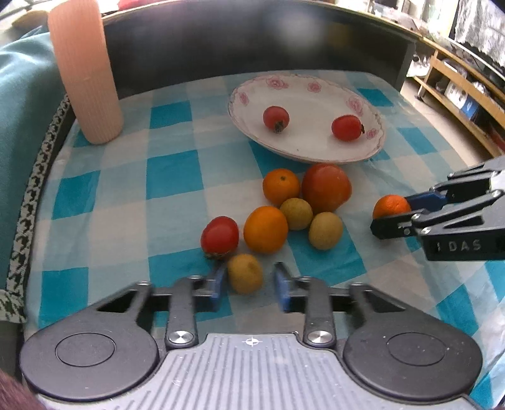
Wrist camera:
If this photo were mirrored horizontally, which would appear on the right, the small yellow-brown fruit seen at <245, 273> or the tall ribbed pink cup?
Answer: the tall ribbed pink cup
Looking at the front of a transparency of this image, is the tall ribbed pink cup on the right or left of the large tomato seen at <326, 188>?
Answer: left
If the large tomato seen at <326, 188> slid into the small yellow-brown fruit seen at <245, 273>, which way would the small yellow-brown fruit seen at <245, 273> get knocked from the camera's view, right or left?
Answer: left
If detections are sorted by top-left-origin y in ascending order, which comes first, the large tomato seen at <326, 188> or the tall ribbed pink cup?
Answer: the tall ribbed pink cup
